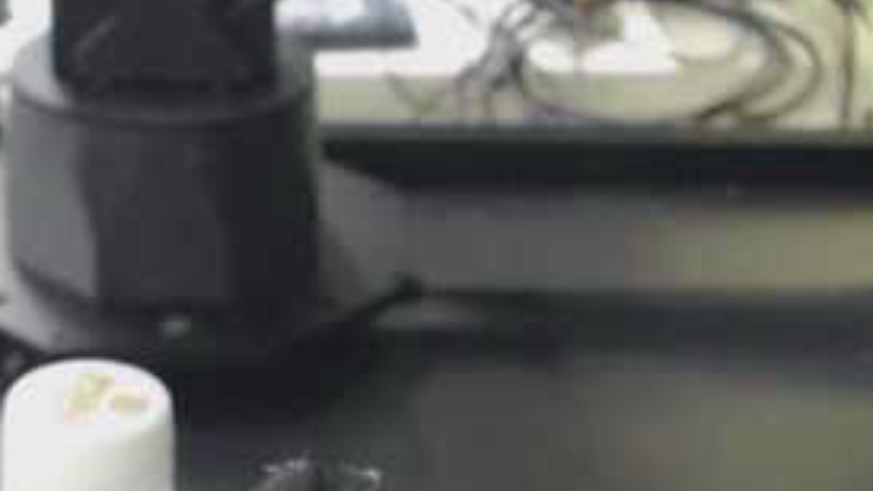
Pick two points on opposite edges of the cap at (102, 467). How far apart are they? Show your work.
Actual size ≈ 3.2 cm
Edge pixels: (1, 467), (173, 467)
Size in pixels = 173 - 1 = 172 px
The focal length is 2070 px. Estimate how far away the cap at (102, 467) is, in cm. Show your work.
Depth = focal length · actual size / size in pixels = 2070 · 3.2 / 172 = 38.5 cm
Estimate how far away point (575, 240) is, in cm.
90.3
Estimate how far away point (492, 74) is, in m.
1.103
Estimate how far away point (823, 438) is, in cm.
75.2
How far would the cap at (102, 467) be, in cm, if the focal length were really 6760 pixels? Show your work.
Depth = focal length · actual size / size in pixels = 6760 · 3.2 / 172 = 125.8 cm
